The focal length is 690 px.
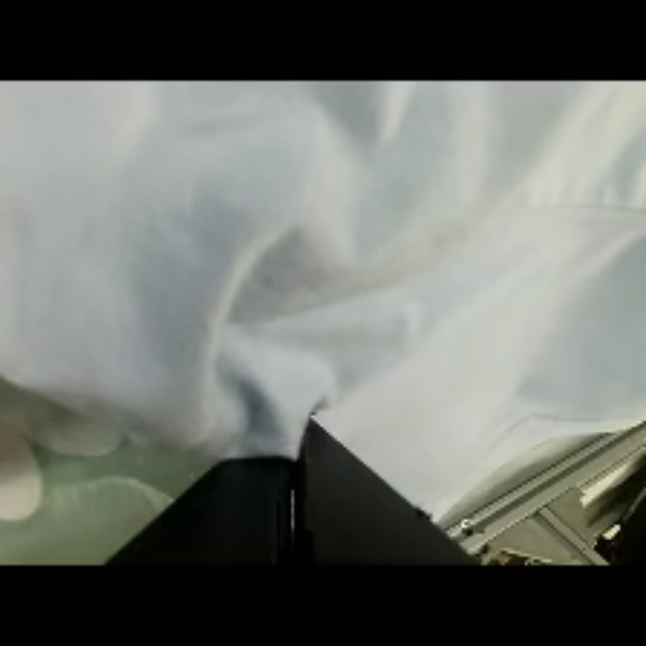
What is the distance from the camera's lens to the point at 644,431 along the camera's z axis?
390 millimetres
